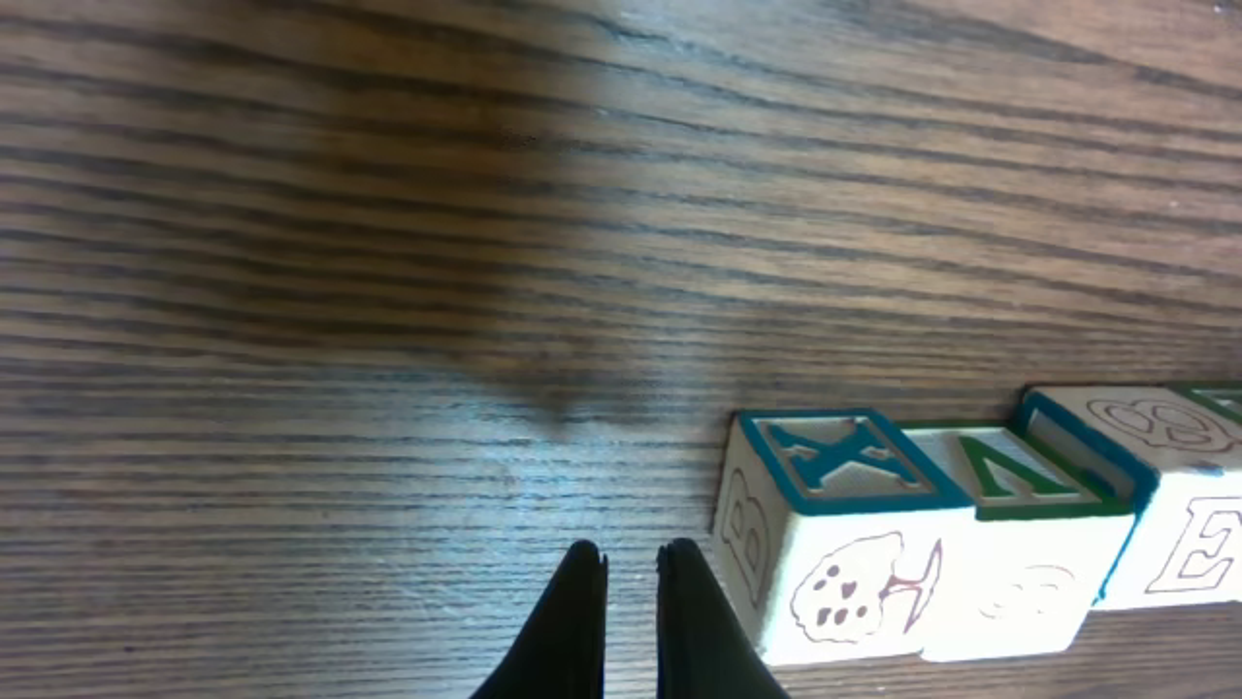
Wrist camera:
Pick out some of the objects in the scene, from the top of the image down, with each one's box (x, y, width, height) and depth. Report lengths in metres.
1. white alphabet block: [1017, 386, 225, 224], 0.102 m
2. white alphabet block: [714, 410, 258, 254], 0.091 m
3. white alphabet block: [902, 423, 231, 239], 0.098 m

